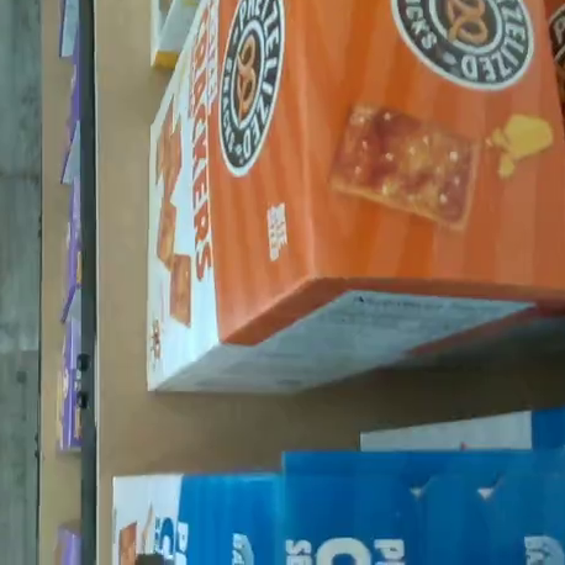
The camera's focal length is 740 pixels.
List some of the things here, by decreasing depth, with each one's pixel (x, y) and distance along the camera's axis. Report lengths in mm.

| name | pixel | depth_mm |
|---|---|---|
| purple box | [70, 170] | 1009 |
| purple box | [72, 309] | 916 |
| purple box | [69, 432] | 787 |
| blue cracker box | [205, 519] | 202 |

